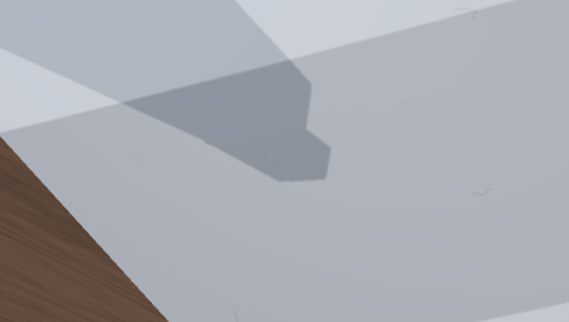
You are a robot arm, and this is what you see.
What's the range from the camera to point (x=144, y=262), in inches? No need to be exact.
6 in.
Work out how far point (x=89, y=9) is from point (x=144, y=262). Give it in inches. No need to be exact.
3 in.
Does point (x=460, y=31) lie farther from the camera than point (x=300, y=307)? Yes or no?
No.
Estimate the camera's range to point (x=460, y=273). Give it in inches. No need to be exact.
7 in.
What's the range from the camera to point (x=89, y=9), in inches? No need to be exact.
5 in.
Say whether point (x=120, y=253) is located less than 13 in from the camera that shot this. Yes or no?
Yes.
